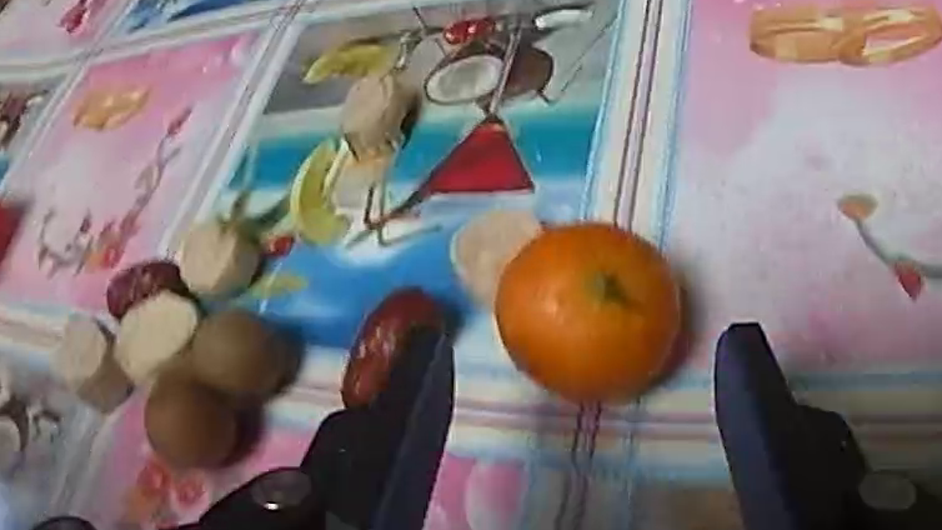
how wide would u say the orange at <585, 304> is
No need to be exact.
4cm
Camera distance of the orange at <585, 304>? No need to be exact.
14cm
